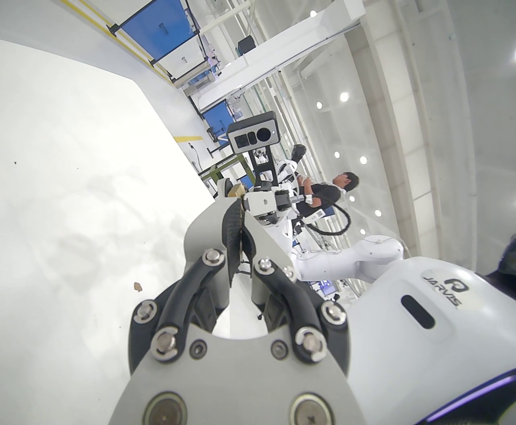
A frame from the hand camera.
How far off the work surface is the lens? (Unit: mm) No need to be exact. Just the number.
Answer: 198
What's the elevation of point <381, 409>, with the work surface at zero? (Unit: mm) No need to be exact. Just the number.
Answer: 210
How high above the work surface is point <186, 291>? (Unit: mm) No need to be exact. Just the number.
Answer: 153
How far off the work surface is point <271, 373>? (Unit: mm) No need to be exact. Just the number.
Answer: 176
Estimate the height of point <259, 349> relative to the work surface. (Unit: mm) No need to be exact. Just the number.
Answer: 174
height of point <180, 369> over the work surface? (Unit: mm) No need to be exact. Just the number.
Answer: 153
